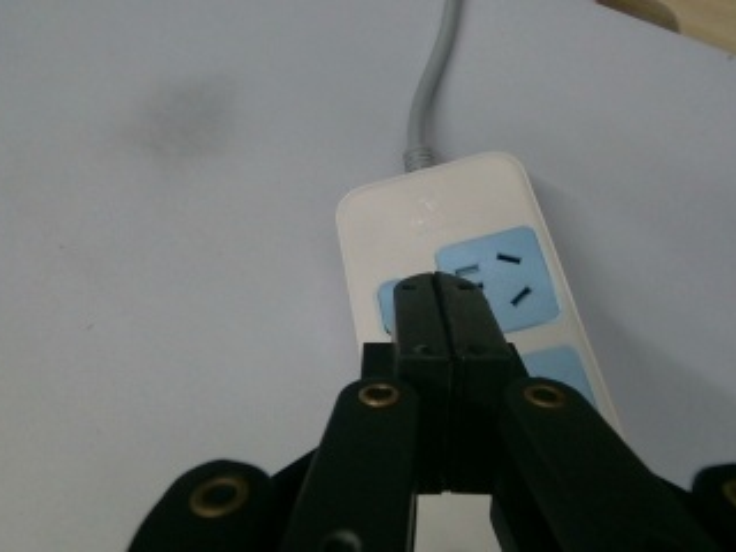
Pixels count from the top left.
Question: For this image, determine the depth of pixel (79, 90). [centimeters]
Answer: I'd estimate 27.9 centimeters.

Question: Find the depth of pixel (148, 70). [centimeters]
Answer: I'd estimate 27.4 centimeters.

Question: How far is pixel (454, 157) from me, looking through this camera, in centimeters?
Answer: I'd say 21.5 centimeters.

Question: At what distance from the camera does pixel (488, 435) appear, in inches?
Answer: That's 3.1 inches.

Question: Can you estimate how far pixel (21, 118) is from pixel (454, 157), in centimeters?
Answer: About 24.2 centimeters.

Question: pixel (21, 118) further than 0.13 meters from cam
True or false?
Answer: true

